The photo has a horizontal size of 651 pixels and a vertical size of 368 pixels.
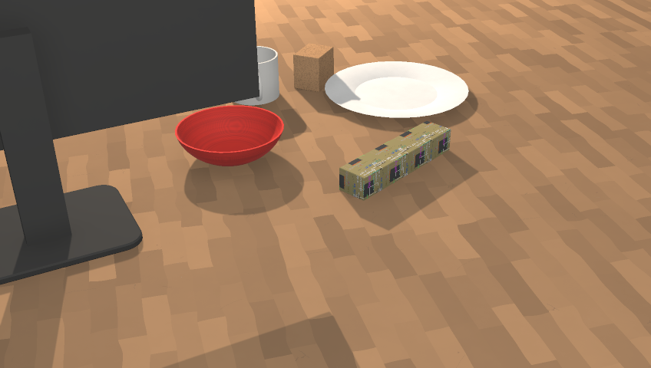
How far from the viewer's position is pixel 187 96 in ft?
3.426

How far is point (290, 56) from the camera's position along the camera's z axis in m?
1.601

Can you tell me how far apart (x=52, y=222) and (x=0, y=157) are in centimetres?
29.3

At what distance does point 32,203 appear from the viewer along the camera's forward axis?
38.69 inches

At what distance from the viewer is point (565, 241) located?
1.021 meters

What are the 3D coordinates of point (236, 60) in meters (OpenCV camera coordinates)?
(-0.118, -0.162, 1.054)

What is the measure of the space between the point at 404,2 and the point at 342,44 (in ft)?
1.057

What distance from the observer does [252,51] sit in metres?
1.059

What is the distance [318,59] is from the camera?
4.631ft

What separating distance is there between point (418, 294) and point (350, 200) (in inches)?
8.84

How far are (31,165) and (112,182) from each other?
0.685 ft

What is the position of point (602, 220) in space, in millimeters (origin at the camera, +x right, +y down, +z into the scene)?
(368, 48, 1063)

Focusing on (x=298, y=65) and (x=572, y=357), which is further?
(x=298, y=65)

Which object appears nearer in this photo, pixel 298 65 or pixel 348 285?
pixel 348 285

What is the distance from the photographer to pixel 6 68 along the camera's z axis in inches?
35.30

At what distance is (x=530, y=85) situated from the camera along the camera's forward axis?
1.460 meters

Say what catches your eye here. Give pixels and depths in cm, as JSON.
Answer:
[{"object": "bowl", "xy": [229, 134], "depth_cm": 127.6}, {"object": "box", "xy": [394, 160], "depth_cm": 113.7}, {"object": "plate", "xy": [396, 89], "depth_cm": 144.1}]

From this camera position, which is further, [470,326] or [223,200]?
[223,200]
